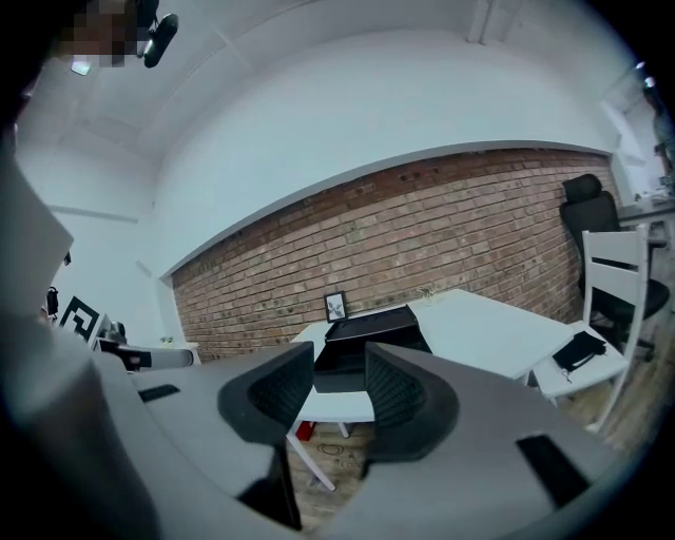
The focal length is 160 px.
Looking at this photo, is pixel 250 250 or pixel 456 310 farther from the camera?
pixel 250 250

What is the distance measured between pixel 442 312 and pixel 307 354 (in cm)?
55.4

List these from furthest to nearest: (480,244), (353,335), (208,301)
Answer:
(208,301), (480,244), (353,335)

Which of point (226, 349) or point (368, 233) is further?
point (226, 349)

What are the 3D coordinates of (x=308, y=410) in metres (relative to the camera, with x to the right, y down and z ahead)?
(-0.057, 0.268, 0.234)

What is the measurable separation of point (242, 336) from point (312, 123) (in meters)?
1.438

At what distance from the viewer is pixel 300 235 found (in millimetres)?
872

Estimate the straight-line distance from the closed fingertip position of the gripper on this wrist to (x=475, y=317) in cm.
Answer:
47.9

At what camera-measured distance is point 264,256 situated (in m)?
0.931

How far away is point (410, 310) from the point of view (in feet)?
1.320

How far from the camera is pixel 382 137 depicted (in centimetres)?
62.4

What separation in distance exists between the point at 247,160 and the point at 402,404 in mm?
1202

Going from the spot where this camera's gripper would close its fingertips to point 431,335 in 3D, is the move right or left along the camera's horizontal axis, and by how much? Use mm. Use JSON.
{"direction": "right", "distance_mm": 256}

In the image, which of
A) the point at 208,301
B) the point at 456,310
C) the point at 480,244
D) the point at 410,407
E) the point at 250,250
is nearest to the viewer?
the point at 410,407

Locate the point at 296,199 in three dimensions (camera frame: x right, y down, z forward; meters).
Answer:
(-0.227, -0.361, 0.802)

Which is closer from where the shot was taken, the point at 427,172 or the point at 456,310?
the point at 456,310

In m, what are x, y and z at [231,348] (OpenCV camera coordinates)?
(-0.836, 0.635, 1.019)

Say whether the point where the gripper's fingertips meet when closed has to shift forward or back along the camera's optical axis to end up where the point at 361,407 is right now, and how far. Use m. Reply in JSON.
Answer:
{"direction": "forward", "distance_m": 0.111}

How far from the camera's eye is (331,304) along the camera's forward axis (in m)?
0.798

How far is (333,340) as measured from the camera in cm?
39.1

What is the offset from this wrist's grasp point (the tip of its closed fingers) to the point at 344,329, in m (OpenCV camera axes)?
(0.022, 0.128, 0.335)

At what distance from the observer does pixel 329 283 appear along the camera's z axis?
0.832 m

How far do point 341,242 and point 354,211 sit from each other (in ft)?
0.575

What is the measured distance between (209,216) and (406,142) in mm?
1250

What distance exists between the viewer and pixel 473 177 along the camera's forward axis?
0.641 meters

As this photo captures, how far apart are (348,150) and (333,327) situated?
2.529 ft

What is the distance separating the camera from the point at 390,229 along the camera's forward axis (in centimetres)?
75.7
